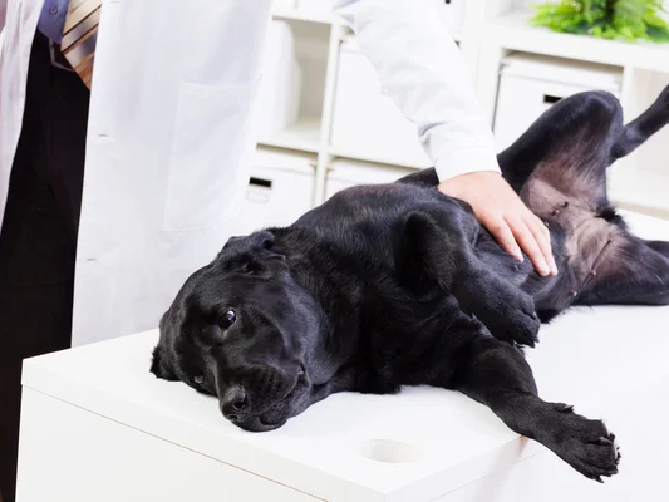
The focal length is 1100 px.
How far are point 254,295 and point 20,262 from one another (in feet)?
1.95

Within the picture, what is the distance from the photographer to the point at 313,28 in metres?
3.78

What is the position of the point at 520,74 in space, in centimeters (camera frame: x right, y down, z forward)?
(54, -51, 318)

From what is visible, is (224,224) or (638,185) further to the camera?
(638,185)

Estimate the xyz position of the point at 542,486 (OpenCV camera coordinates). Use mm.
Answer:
(233, 263, 1232)

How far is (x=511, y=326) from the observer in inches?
49.6

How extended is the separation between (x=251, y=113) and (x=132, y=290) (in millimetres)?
327

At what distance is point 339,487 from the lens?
1.03 m

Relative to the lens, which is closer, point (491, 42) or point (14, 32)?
point (14, 32)

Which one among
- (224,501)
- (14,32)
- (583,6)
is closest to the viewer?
(224,501)

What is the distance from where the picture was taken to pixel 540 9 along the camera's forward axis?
3209mm

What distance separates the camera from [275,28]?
347 cm

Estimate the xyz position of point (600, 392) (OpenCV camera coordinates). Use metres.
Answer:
(0.32, 0.17, 1.32)

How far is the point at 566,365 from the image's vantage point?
4.66 ft

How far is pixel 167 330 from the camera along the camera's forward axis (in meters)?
1.25

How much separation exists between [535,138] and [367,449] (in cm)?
91

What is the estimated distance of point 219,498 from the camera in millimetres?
1107

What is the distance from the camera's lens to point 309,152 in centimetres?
362

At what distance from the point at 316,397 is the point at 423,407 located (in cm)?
12

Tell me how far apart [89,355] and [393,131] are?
2.24 metres

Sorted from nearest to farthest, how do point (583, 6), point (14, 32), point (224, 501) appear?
point (224, 501), point (14, 32), point (583, 6)

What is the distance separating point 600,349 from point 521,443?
35 cm

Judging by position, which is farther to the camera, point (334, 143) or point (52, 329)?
point (334, 143)
